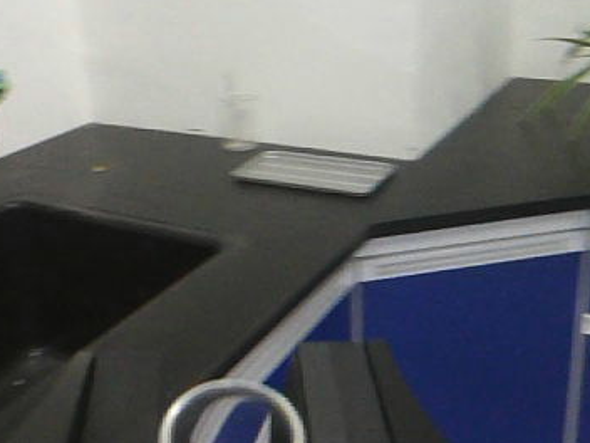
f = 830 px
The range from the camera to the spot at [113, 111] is 1.68 m.
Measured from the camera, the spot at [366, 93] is 1.41 m away.
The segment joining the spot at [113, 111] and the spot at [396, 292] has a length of 0.76 m.
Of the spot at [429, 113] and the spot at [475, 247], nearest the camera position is the spot at [475, 247].
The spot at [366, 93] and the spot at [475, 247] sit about 0.33 m from each other.
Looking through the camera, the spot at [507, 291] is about 1.31 m away.
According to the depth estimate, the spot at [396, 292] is 1.25 m from the camera.
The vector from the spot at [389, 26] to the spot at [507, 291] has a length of 0.46 m.
